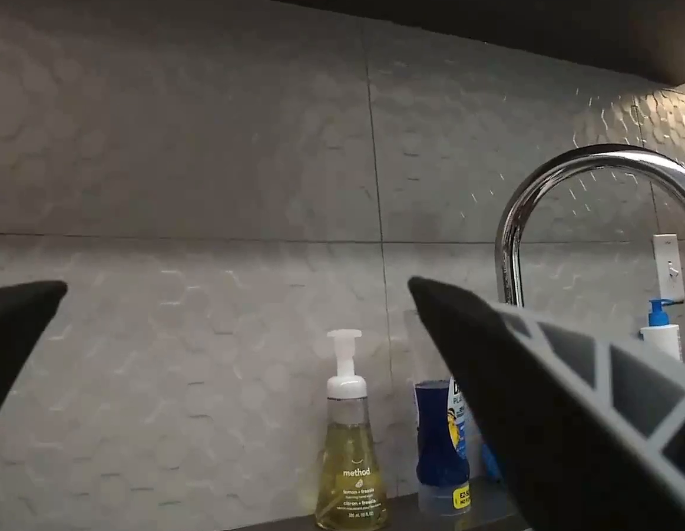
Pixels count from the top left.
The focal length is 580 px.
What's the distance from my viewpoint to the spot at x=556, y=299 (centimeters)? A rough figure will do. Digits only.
92
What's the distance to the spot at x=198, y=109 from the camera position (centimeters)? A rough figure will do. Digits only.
64
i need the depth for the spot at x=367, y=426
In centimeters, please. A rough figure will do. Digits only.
66
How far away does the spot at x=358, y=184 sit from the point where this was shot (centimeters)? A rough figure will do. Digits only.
75
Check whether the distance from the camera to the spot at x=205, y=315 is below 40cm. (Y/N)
N.
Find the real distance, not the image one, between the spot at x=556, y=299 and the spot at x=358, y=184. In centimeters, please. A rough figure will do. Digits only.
38
